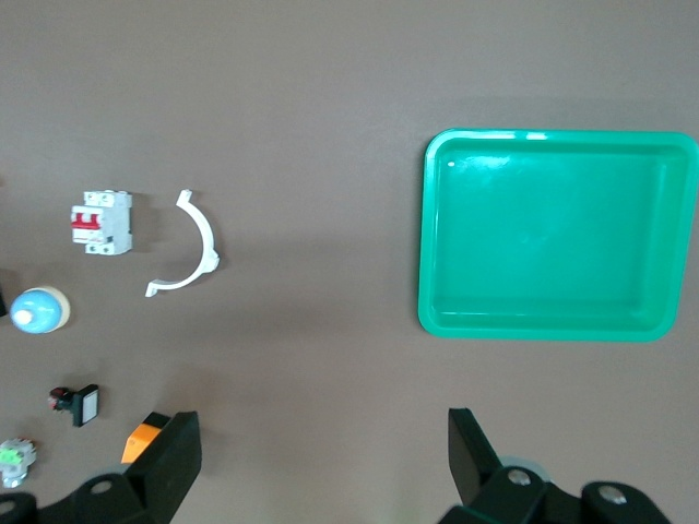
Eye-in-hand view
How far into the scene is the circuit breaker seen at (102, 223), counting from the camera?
Approximately 49.9 cm
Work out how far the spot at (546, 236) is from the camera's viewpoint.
Approximately 55.1 cm
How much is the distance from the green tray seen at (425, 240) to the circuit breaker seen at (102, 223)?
Approximately 39.1 cm
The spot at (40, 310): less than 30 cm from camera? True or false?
False
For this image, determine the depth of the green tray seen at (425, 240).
Approximately 53.2 cm
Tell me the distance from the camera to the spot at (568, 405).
Approximately 59.5 cm
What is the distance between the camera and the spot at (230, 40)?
Approximately 51.6 cm
